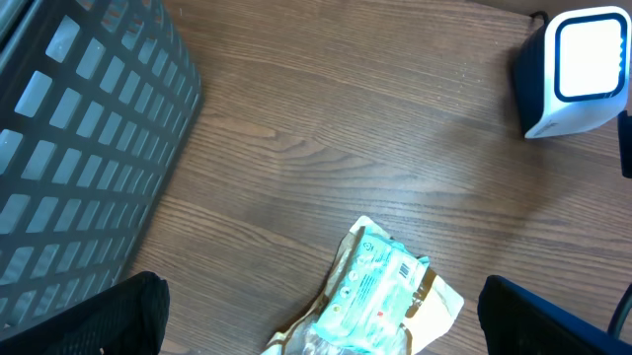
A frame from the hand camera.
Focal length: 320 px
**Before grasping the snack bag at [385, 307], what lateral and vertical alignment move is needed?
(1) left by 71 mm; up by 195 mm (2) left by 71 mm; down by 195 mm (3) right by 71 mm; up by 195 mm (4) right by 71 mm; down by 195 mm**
(4) right by 71 mm; down by 195 mm

